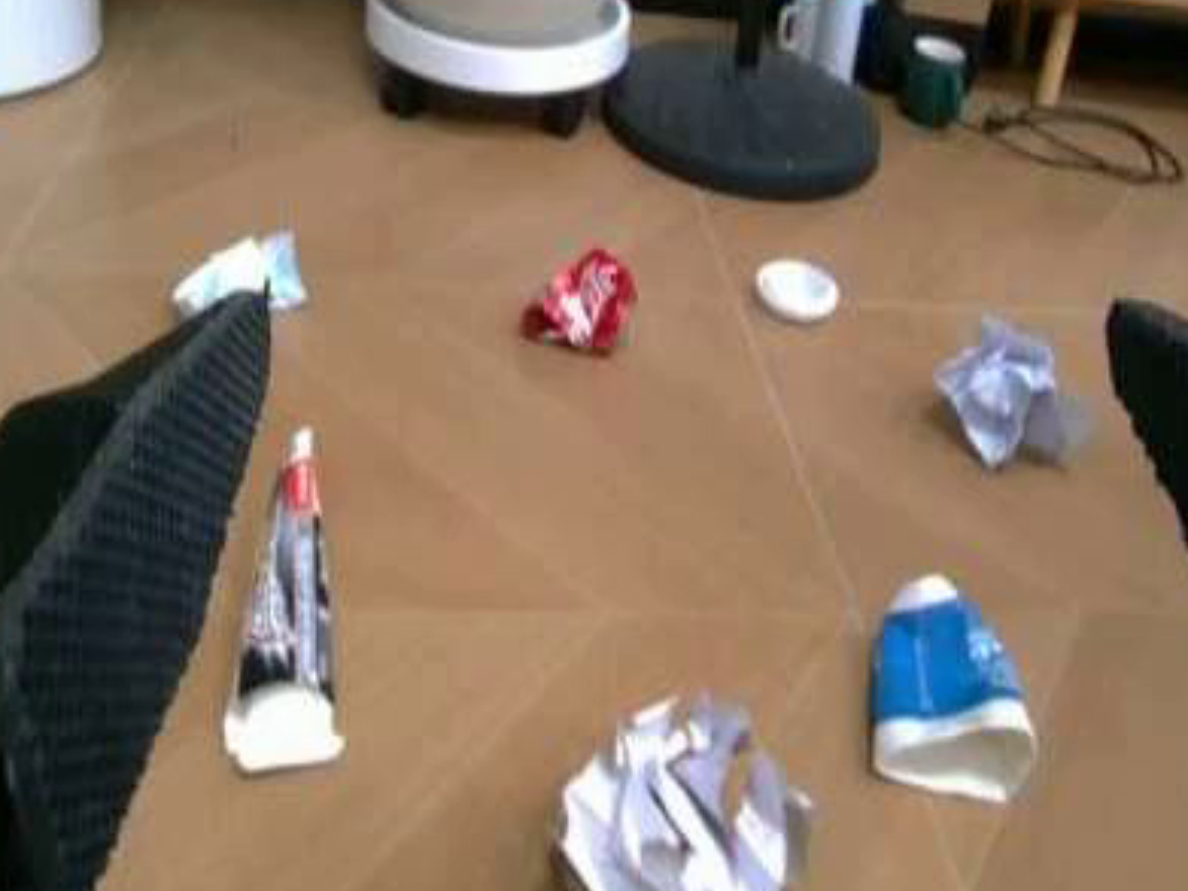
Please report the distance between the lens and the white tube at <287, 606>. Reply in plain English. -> 68.2 cm.
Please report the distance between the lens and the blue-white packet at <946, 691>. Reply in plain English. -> 68.5 cm.
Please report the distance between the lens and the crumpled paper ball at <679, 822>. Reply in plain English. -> 54.6 cm.
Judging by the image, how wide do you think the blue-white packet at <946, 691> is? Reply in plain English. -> roughly 10.4 cm
